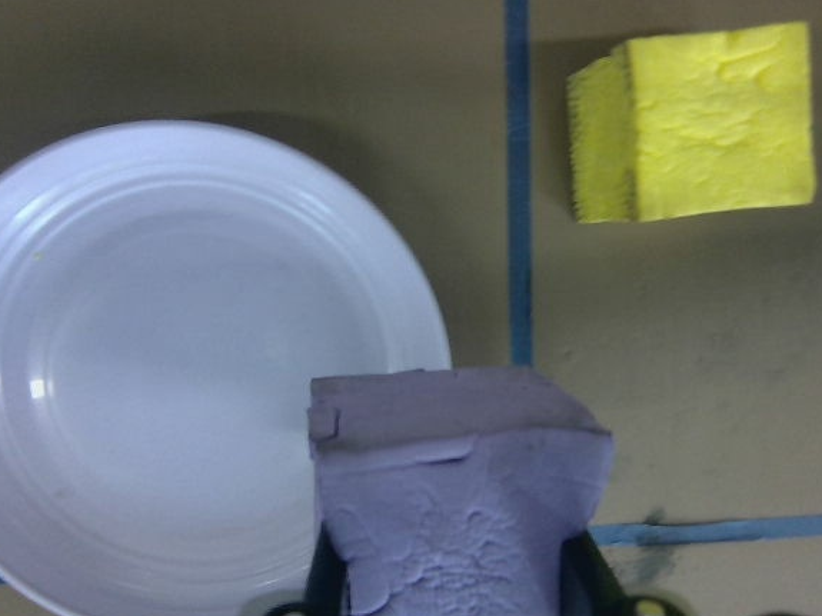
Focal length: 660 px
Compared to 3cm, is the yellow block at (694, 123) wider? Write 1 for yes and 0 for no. 1
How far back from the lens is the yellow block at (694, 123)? It's 22cm away.
